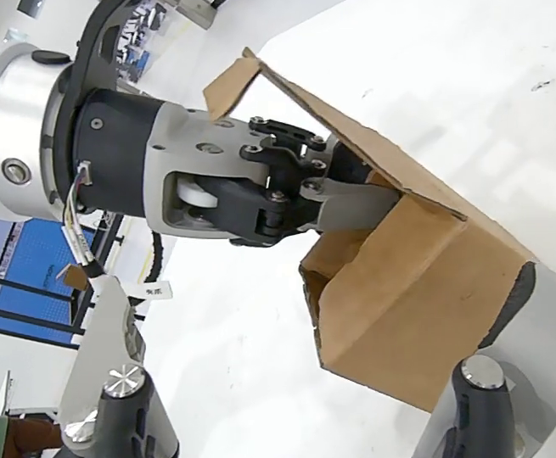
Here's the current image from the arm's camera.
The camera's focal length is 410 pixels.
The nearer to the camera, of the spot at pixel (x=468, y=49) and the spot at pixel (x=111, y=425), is the spot at pixel (x=111, y=425).
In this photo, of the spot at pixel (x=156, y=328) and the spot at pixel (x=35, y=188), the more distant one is the spot at pixel (x=156, y=328).
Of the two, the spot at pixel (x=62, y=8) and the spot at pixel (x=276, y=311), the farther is the spot at pixel (x=62, y=8).
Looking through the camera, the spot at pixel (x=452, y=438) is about 6.9 cm away.
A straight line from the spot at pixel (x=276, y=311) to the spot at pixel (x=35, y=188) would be 24.0 cm long.
